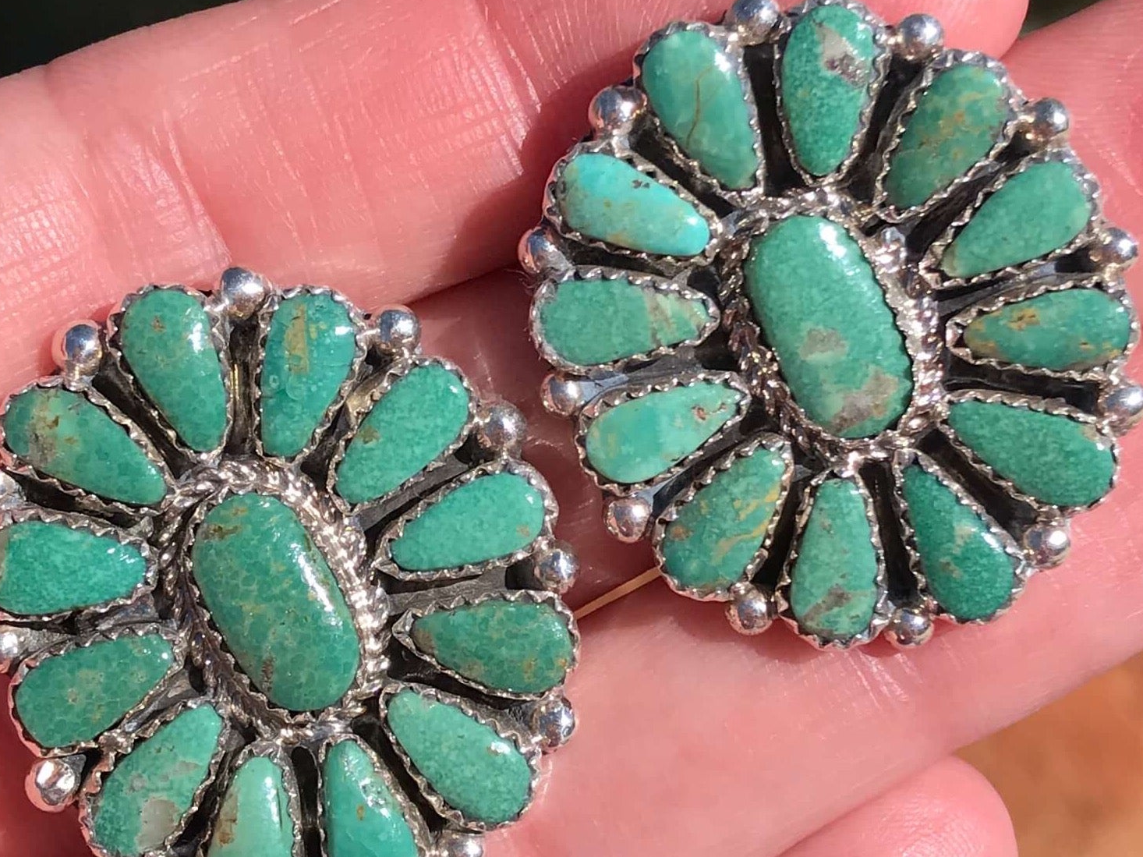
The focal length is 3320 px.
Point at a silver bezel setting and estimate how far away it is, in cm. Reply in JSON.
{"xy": [203, 635], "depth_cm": 17.3}
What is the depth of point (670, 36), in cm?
17.3
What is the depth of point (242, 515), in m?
0.172
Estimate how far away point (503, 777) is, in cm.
17.2
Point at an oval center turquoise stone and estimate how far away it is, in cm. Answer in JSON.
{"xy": [829, 324], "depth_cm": 17.3}
